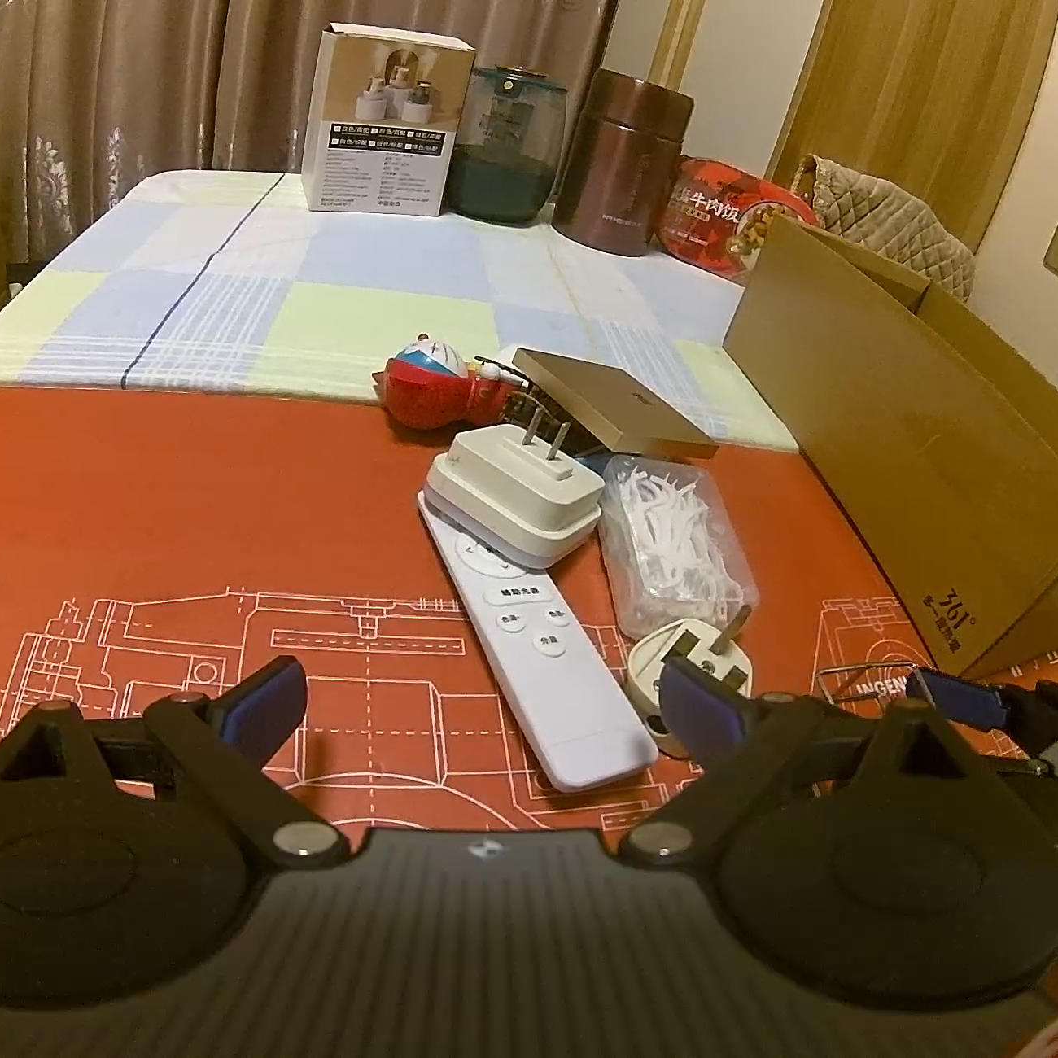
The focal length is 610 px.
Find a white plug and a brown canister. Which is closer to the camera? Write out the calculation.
White plug: at (530, 501), depth: about 22.8 cm
Brown canister: at (624, 155), depth: about 52.1 cm
Depths: 22.8 < 52.1
Closer to the camera: white plug
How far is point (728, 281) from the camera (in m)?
0.62
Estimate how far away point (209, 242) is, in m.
0.43
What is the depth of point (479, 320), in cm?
40.8
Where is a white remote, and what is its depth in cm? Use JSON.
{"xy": [570, 706], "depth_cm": 18.7}
